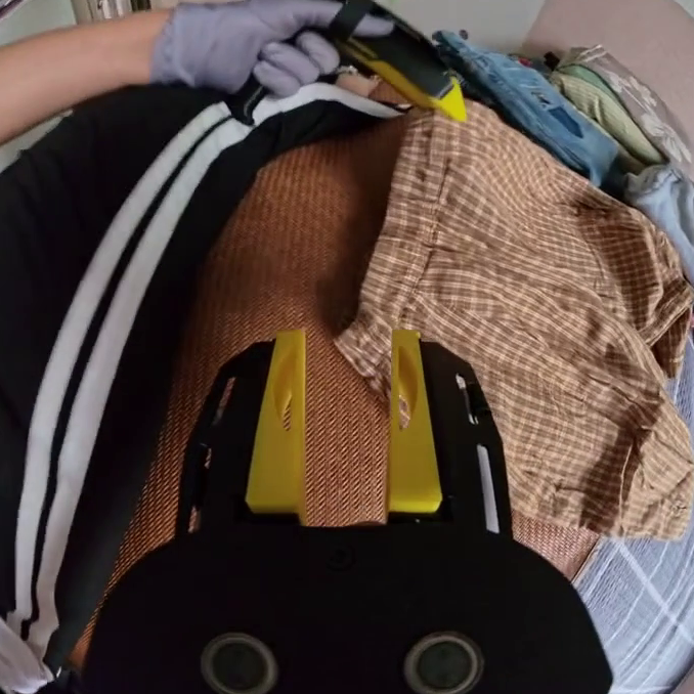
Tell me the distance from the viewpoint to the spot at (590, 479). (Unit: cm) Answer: About 21.4 cm.
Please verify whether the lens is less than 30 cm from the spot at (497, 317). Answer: Yes.
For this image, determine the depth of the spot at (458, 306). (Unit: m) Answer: About 0.239 m.
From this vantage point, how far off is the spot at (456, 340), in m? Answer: About 0.237 m.
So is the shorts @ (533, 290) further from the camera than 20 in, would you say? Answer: No.
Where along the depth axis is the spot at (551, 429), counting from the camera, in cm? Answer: About 22.7 cm.
